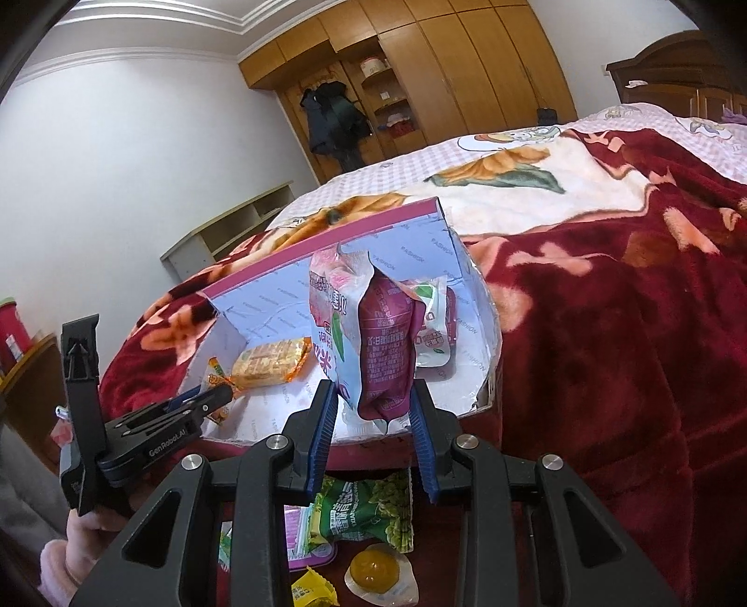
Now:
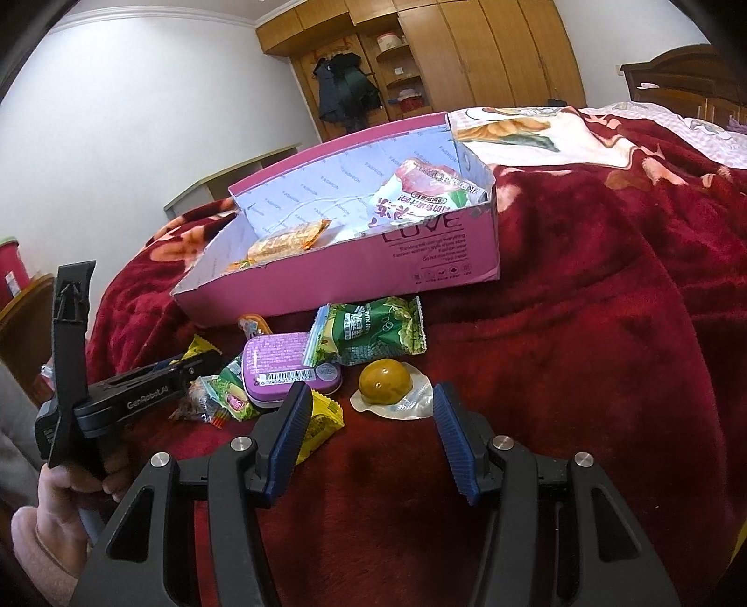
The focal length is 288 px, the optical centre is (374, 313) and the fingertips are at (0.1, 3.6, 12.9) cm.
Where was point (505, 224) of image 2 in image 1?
[512, 357]
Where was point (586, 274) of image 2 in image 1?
[601, 451]
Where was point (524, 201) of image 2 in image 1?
[536, 321]
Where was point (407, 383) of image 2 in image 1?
[394, 576]
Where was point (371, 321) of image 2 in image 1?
[356, 521]
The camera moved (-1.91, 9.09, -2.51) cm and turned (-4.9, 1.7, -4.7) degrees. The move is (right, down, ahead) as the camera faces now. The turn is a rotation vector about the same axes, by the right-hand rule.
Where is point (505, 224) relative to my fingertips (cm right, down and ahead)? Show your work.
Match in image 1: (512, 357)
Lens distortion: too large to triangulate
Estimated depth: about 20.0 cm
Right of the camera: about 10.2 cm
Down from the camera: about -7.0 cm
Offset = (right, down, depth) - fingertips = (10.2, -7.0, 20.0) - (0.1, 3.6, 12.9) = (10.1, -10.6, 7.1) cm
Between the fingers? no
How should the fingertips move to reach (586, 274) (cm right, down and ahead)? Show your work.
Match in image 1: (601, 451)
Lens distortion: too large to triangulate
Estimated depth: about 13.1 cm
Right of the camera: about 12.2 cm
Down from the camera: about -2.3 cm
Offset = (right, down, depth) - fingertips = (12.2, -2.3, 13.1) - (0.1, 3.6, 12.9) = (12.1, -5.9, 0.2) cm
Between the fingers? no
